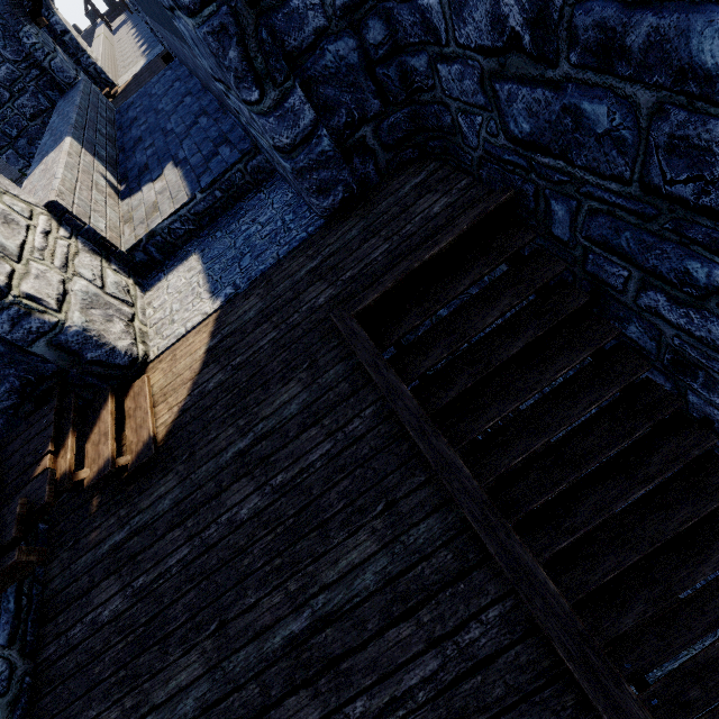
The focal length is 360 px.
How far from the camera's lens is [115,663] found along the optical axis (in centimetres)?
279

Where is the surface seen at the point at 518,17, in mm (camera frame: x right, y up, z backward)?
(1021, 2197, -2309)

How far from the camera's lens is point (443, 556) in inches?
86.6

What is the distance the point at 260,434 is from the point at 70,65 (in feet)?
49.4

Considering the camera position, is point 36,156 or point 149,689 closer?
point 149,689

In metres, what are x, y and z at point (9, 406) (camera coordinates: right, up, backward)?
(-4.03, -0.54, -4.14)

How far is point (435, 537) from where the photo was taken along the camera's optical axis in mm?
2268

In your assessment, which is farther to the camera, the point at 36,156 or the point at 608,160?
the point at 36,156

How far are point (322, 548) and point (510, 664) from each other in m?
1.26

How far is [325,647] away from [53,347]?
3.85 metres

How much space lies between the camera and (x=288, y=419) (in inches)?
127

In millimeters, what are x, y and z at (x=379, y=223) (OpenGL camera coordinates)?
(217, 1505, -3965)

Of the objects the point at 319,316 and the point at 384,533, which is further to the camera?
the point at 319,316

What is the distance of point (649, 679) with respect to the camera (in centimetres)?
633

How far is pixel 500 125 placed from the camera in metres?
3.10

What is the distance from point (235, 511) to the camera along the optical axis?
2.98 metres

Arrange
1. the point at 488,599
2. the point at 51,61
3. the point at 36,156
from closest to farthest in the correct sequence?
the point at 488,599 < the point at 36,156 < the point at 51,61

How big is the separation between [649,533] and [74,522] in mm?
5475

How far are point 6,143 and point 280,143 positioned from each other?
13444mm

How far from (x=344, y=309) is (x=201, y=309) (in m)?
2.29

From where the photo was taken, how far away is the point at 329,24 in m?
3.22

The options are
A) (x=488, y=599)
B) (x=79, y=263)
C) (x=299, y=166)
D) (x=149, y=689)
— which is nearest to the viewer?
(x=488, y=599)

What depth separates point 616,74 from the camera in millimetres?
2023
